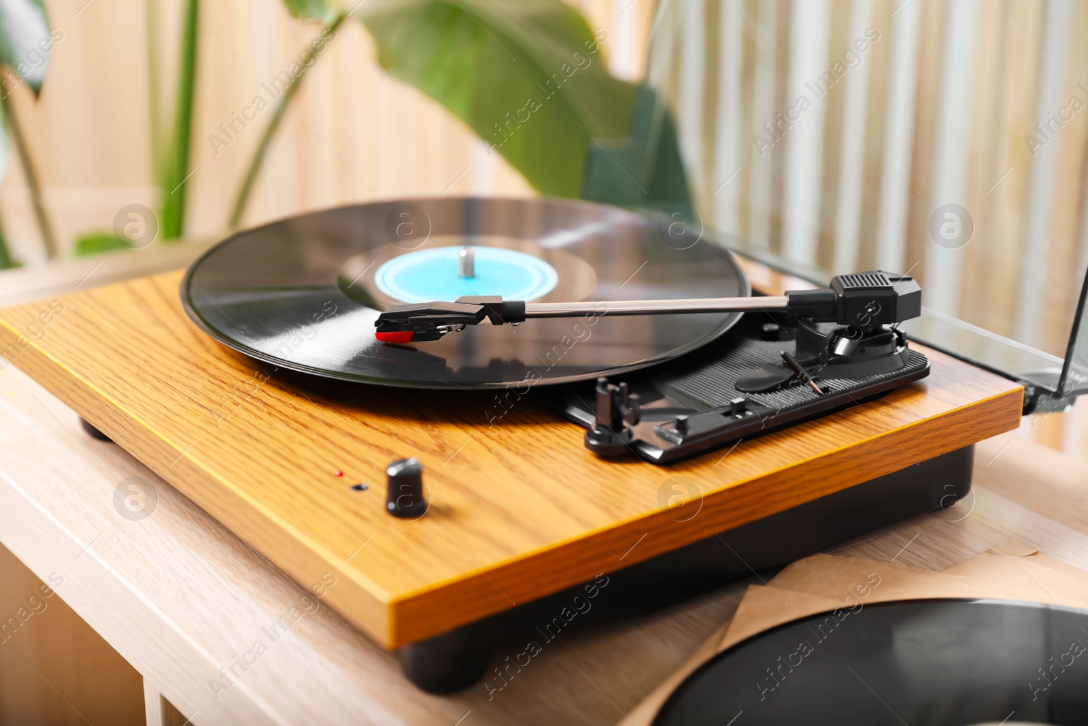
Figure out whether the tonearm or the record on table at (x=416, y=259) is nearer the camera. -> Closer: the tonearm
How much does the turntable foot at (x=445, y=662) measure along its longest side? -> Probably 3.7 cm.
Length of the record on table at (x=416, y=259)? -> Roughly 31.1 cm at its longest.
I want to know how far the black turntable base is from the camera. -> Around 66.3 cm.
